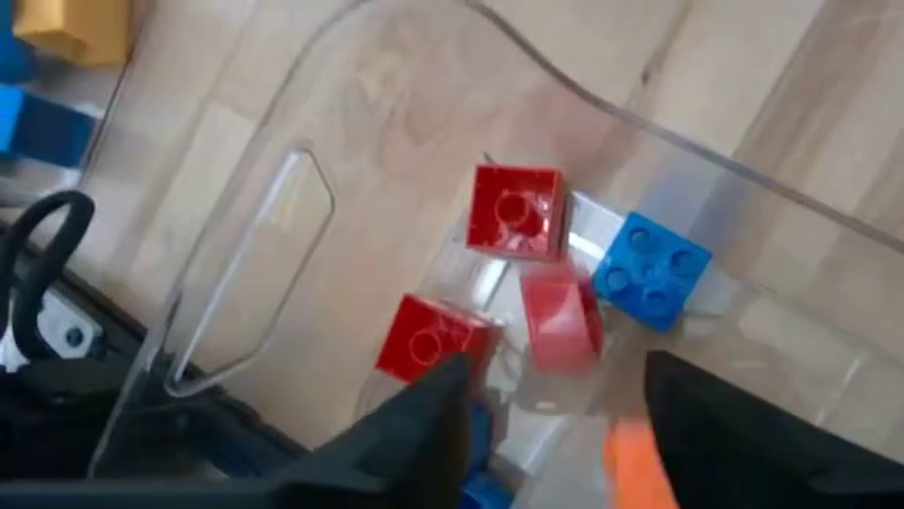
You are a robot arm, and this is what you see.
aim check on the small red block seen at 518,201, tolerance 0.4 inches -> No.
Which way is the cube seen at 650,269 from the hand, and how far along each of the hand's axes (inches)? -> Right: 1.5 inches, up: 0.1 inches and forward: 2.7 inches.
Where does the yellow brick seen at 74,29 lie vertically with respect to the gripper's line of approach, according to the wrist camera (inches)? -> Up: 3.5 inches.
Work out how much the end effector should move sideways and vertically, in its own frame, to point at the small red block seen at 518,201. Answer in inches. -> Left: 0.2 inches and up: 0.8 inches.
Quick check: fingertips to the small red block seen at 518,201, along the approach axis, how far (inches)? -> 3.5 inches.
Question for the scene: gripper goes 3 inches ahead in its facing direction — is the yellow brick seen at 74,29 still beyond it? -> Yes.
